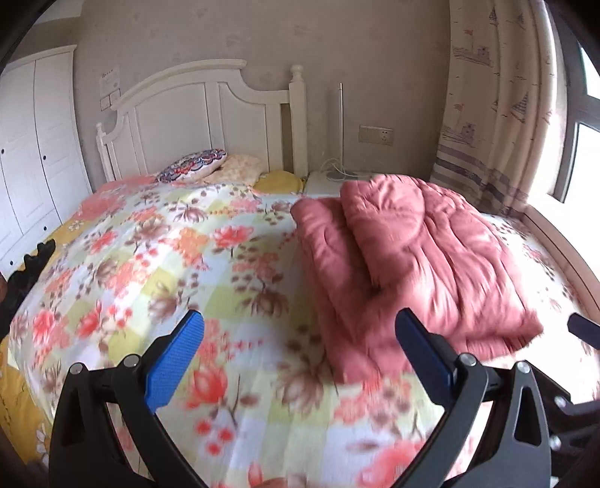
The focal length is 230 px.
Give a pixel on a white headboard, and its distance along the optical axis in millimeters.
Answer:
(195,112), 1026 millimeters

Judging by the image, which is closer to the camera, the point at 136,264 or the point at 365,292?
the point at 365,292

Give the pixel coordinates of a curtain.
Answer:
(494, 112)

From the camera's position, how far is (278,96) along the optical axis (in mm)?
951

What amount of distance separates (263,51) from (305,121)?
45.5 centimetres

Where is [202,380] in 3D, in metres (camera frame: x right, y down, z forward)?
(-0.104, 0.143, 0.207)

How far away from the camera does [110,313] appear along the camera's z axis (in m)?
0.235

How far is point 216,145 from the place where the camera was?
1.123 meters

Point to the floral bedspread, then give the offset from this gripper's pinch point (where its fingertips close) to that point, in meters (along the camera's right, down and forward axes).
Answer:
[168,262], offset (-0.214, -0.010, 0.209)

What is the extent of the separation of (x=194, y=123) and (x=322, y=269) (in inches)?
49.35

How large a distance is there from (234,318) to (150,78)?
1474 mm

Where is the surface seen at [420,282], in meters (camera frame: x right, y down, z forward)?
(0.085, 0.024, 0.146)

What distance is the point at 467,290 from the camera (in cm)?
14.9

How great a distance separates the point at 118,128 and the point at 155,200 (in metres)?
1.321

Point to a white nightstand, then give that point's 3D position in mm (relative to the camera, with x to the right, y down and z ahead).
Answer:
(326, 180), at (127, -312, 1044)

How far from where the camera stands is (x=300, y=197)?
1.785 feet

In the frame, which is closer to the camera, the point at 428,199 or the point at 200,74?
the point at 428,199

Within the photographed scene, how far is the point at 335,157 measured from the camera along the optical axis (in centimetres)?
111.9

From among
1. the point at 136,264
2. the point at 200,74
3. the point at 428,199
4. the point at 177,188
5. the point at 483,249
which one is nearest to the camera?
the point at 483,249

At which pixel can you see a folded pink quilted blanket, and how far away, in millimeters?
[412, 255], 171 millimeters

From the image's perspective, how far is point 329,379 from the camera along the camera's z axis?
20.9cm

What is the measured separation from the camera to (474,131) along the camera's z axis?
623 millimetres
